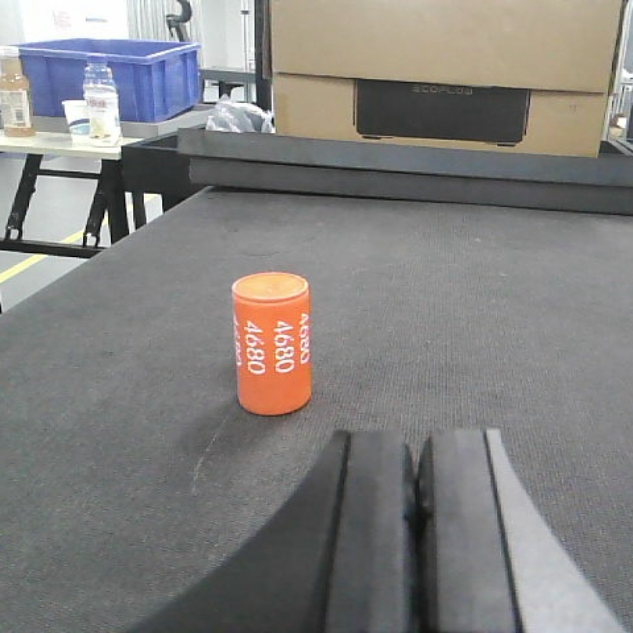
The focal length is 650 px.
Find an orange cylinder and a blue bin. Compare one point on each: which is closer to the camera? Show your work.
Orange cylinder: at (271, 300), depth ≈ 37.5 cm
Blue bin: at (157, 73), depth ≈ 150.6 cm
Comparison: 37.5 < 150.6
Answer: orange cylinder
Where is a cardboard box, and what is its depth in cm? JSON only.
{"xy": [315, 106], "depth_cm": 90.3}
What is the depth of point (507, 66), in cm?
88.0
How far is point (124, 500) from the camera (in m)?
0.328
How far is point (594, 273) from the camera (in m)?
0.690
